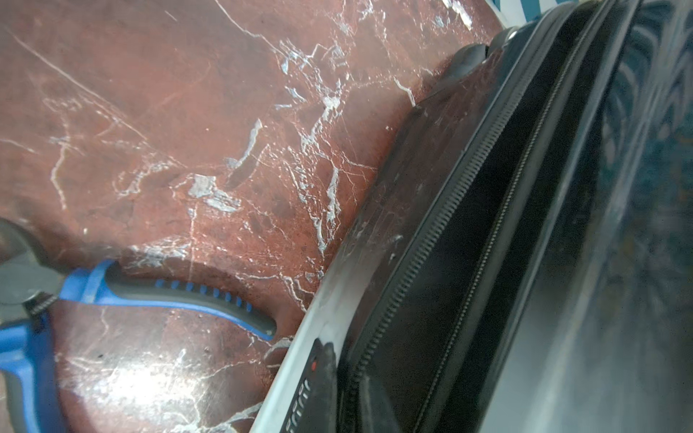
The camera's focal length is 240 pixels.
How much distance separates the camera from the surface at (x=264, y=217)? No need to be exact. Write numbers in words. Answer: Seven inches.
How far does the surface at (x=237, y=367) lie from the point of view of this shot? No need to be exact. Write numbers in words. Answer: Seven inches.
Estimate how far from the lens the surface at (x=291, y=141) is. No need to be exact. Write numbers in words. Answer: Seven inches.
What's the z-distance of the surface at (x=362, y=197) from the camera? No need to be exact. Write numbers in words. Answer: Eight inches.
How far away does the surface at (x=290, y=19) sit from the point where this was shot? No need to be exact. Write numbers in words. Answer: Seven inches.
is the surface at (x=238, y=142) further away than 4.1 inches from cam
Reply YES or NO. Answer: YES.
